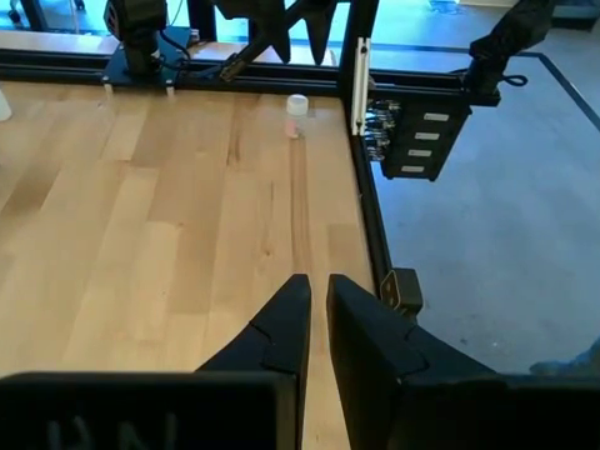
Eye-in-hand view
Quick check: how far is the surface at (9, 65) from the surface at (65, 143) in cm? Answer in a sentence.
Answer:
distance from the surface at (9, 65) to the surface at (65, 143) is roughly 25.1 centimetres
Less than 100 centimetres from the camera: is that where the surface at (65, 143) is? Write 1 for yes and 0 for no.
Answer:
1
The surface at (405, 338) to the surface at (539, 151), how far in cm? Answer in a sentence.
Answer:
The vector from the surface at (405, 338) to the surface at (539, 151) has a length of 249.6 centimetres.
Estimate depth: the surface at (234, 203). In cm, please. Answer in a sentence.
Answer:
Measured from the camera, the surface at (234, 203) is 55.4 centimetres away.
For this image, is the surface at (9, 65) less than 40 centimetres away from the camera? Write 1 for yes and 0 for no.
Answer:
0
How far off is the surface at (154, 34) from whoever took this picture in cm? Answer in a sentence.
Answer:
The surface at (154, 34) sits 66.4 centimetres from the camera.
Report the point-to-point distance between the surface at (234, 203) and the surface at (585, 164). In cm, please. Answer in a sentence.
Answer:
distance from the surface at (234, 203) to the surface at (585, 164) is roughly 226.1 centimetres
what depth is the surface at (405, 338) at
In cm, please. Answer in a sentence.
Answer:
The scene depth at the surface at (405, 338) is 7.1 centimetres.
